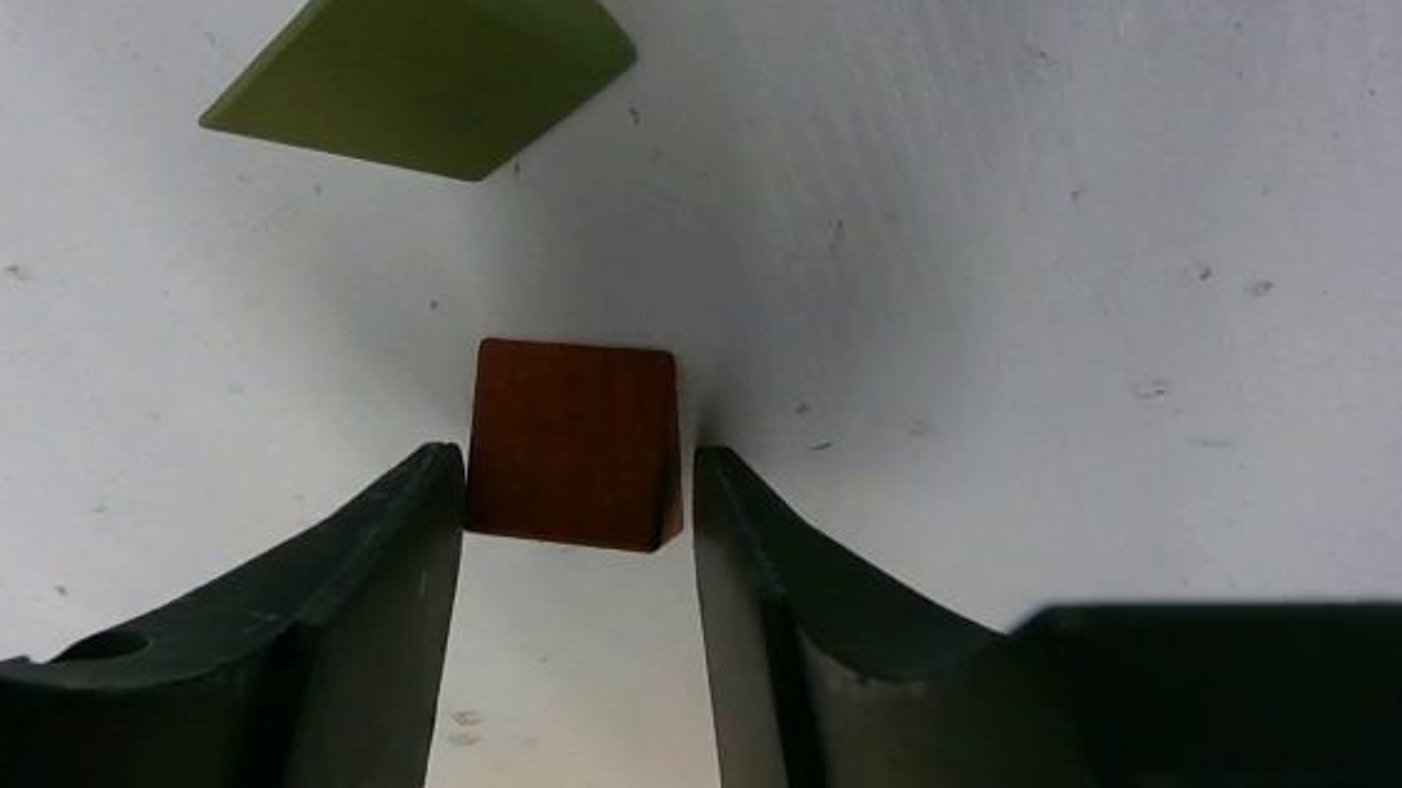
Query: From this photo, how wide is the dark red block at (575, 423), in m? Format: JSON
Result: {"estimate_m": 0.031}
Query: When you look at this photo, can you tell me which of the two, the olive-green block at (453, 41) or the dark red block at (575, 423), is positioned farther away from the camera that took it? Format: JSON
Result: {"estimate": "dark red block"}
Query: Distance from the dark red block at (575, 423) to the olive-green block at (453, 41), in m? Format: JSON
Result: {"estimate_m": 0.061}
